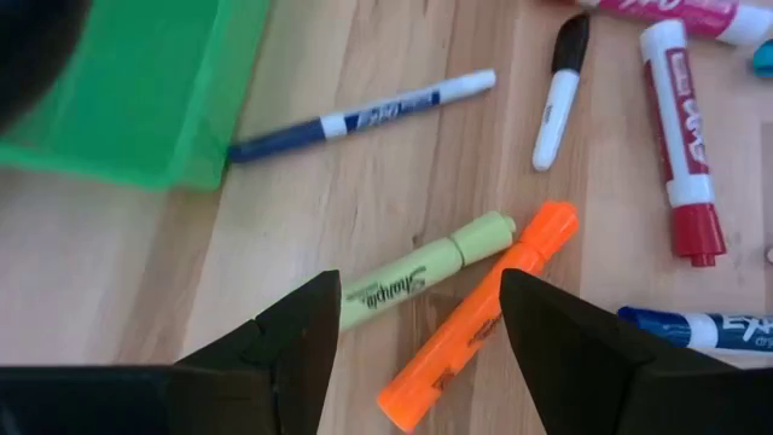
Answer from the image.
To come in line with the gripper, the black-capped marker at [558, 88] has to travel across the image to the left.
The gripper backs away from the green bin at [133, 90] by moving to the right.
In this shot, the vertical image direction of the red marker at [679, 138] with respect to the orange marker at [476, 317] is up.
